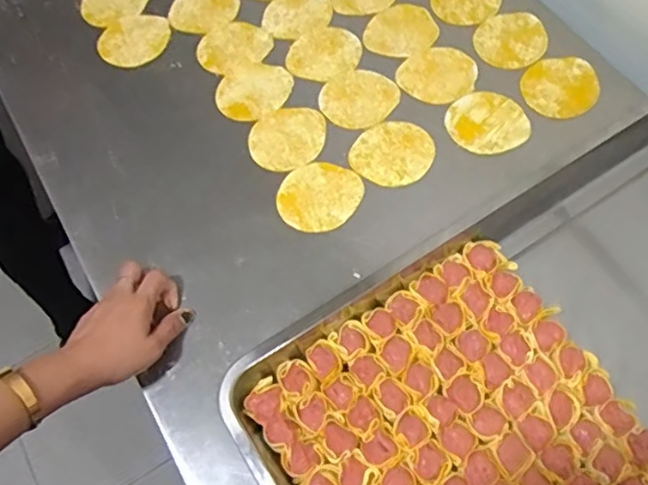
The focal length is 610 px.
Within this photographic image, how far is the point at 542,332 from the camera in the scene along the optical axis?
518 millimetres

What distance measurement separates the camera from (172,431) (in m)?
0.54

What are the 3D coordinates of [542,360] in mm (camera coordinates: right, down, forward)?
(185, 100, 506)

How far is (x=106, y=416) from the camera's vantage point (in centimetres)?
126.7

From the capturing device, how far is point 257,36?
0.75 m

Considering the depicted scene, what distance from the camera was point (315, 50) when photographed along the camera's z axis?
729 mm

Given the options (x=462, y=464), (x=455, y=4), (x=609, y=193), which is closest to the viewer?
(x=462, y=464)

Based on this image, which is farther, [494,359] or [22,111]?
[22,111]

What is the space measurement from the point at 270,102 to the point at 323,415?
365 millimetres

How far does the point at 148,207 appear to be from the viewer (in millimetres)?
654

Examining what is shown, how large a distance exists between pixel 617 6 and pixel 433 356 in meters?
0.51

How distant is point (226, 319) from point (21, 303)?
1249 mm

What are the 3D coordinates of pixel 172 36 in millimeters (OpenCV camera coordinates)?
(-182, -249, 765)

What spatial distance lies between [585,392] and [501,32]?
433 millimetres

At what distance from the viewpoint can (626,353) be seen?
0.54 metres

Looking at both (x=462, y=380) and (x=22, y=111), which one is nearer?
(x=462, y=380)

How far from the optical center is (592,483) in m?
0.46

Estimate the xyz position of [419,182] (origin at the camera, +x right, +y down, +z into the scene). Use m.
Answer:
(0.100, -0.062, 0.637)

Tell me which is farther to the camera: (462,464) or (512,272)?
(512,272)

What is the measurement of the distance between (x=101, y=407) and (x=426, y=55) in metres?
0.96

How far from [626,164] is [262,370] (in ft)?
1.36

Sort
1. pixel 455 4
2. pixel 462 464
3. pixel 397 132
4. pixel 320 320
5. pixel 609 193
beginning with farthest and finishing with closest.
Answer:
pixel 455 4 → pixel 397 132 → pixel 609 193 → pixel 320 320 → pixel 462 464

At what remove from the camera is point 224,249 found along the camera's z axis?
2.051ft
